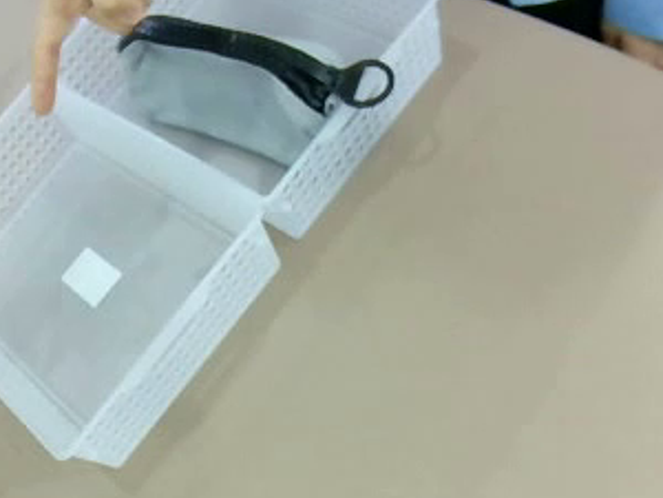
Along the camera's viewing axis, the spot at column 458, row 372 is 51.4 centimetres out.
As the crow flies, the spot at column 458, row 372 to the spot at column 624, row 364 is 10.8 centimetres.
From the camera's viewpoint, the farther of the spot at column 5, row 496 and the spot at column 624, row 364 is the spot at column 5, row 496.
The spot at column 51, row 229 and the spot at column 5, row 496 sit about 23.7 centimetres from each other.
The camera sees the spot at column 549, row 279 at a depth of 52.6 centimetres.
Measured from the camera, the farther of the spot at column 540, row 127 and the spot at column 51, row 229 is the spot at column 51, row 229.
